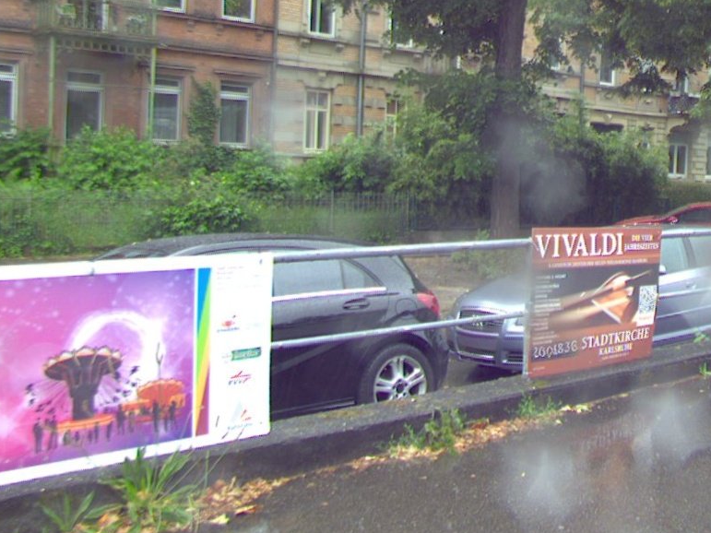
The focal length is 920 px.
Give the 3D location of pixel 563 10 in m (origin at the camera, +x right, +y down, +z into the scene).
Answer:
(5.37, -6.38, 22.87)

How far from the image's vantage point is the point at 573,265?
17.7 ft

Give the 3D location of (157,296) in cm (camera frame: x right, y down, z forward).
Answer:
(-81, 11, 407)

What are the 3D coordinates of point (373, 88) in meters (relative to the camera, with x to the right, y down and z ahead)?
(0.57, -5.55, 29.67)

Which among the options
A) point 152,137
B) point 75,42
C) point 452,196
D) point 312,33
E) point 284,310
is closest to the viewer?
point 284,310

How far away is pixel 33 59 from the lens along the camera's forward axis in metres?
24.3

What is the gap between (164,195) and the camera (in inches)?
762

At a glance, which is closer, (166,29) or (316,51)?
(166,29)

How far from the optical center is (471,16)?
16.1 meters

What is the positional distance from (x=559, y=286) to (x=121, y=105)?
22.0 meters

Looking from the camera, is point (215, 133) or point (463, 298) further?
point (215, 133)

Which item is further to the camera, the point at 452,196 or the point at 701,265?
the point at 452,196

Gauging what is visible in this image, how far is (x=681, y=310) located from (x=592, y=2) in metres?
15.5

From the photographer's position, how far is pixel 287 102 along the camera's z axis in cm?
2822

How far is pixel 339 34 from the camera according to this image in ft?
94.6

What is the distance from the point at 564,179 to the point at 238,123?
10.4m

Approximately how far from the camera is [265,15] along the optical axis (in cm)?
2746

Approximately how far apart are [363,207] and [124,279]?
17968mm

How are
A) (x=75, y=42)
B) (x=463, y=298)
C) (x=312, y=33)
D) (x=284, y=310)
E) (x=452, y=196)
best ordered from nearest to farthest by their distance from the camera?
(x=284, y=310) → (x=463, y=298) → (x=452, y=196) → (x=75, y=42) → (x=312, y=33)

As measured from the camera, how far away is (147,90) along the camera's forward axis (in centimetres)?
2608

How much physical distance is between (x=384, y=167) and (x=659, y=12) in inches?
478

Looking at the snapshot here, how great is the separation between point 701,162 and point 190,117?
24.3 metres

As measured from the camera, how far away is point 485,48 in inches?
670
